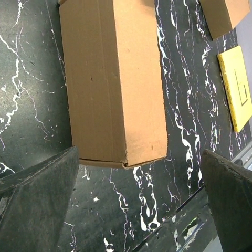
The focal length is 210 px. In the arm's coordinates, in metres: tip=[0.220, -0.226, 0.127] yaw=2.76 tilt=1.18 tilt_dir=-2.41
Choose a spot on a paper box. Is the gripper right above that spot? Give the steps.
Paper box: pixel (114, 78)
Going straight down, the gripper lands at: (65, 152)
Error right in the image ~ -0.001 m
Error up in the image ~ 0.062 m
Image right, in the arm's axes = (cos(yaw), sin(yaw)) = (cos(2.76), sin(2.76)) = (-0.928, 0.372)
Image up, in the arm's axes = (-sin(yaw), cos(yaw)) = (-0.372, -0.928)
Move = error right * image right + error up * image up = -0.001 * (-0.928, 0.372) + 0.062 * (-0.372, -0.928) = (-0.022, -0.058) m
Target = tip + move = (0.220, -0.226) + (-0.022, -0.058) = (0.198, -0.284) m
Distance to move = sqrt((-0.022)**2 + (-0.058)**2) = 0.062 m
Lined up (within 0.02 m)? 0.062 >= 0.02, so no
